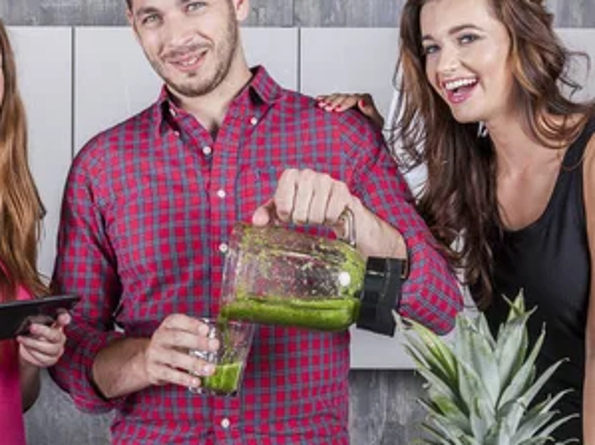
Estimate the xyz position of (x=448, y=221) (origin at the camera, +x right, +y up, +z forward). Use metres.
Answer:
(0.27, 0.00, 2.15)

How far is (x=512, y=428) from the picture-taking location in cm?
124

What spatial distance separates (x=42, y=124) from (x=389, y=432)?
139 centimetres

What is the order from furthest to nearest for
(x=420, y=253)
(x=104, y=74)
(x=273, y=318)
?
(x=104, y=74) → (x=420, y=253) → (x=273, y=318)

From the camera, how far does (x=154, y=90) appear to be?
3439 millimetres

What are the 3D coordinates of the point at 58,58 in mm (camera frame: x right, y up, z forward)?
(-693, 477, 3435)

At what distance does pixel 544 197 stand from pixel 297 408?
55cm

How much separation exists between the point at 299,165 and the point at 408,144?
0.86 ft

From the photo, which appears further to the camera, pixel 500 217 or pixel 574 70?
pixel 574 70

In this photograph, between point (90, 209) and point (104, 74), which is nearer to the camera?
point (90, 209)

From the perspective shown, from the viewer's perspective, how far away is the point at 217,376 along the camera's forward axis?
67.1 inches

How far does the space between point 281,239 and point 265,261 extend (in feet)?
0.12

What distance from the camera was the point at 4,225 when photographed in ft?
6.94

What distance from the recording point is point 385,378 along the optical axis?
3632mm

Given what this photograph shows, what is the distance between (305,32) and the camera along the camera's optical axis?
3467mm

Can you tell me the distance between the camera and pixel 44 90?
3424mm

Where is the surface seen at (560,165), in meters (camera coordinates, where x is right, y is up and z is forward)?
(0.44, 0.10, 2.05)

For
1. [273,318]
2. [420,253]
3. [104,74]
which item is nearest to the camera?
[273,318]

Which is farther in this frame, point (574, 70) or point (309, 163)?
point (574, 70)

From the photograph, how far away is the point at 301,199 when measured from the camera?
5.54ft

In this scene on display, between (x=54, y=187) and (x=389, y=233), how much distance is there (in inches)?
69.1

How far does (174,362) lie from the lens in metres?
1.74

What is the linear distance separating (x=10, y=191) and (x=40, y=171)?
1312mm
